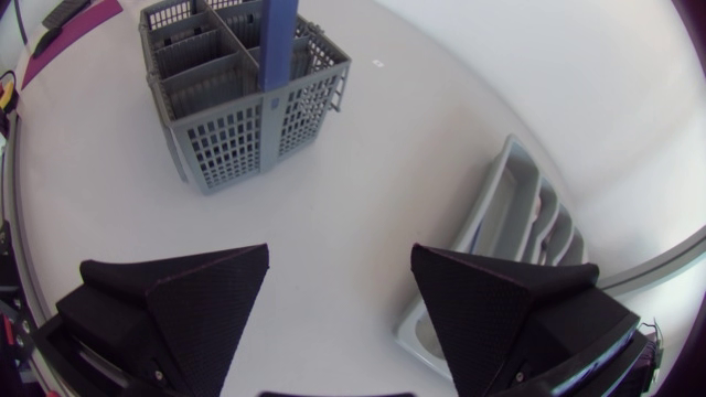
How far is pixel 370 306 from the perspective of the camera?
22.5 cm

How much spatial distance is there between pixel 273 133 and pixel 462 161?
0.941ft

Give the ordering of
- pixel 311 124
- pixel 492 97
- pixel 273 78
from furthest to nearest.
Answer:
1. pixel 492 97
2. pixel 311 124
3. pixel 273 78

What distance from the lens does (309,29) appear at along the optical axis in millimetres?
203

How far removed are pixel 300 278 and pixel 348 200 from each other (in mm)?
97

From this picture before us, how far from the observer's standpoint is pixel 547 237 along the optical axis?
1.085 ft

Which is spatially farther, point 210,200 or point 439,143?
point 439,143

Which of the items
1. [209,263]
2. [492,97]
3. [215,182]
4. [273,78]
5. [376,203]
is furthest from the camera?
[492,97]

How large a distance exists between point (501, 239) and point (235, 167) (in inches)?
13.49

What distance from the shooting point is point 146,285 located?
0.037 meters

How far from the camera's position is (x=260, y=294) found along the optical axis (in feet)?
0.662

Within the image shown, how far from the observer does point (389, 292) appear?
0.775 ft

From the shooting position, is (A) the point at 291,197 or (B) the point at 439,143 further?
(B) the point at 439,143

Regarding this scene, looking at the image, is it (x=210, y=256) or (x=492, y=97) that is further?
(x=492, y=97)

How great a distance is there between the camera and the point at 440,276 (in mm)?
78

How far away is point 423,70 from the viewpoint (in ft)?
1.444

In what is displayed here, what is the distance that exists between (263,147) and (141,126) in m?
0.185

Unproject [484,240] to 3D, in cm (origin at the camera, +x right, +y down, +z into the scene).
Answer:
(19.3, 7.5, 29.8)

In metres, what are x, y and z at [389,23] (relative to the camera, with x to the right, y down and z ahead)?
(0.113, -0.390, 0.504)

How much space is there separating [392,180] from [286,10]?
228mm

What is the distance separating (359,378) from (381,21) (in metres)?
0.656

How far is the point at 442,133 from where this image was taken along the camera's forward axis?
367 mm

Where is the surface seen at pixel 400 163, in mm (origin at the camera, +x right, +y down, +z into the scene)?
(74, -28, 313)
